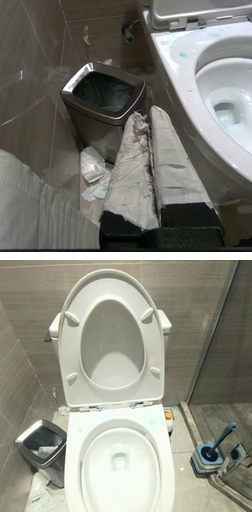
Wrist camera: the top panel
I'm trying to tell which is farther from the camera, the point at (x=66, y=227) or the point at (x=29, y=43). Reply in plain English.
My answer is the point at (x=29, y=43).
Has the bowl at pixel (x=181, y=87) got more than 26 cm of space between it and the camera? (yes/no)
Yes.
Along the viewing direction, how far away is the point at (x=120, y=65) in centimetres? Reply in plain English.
The point at (x=120, y=65) sits about 121.3 cm away.
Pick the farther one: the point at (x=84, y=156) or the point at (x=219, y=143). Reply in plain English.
The more distant is the point at (x=84, y=156).
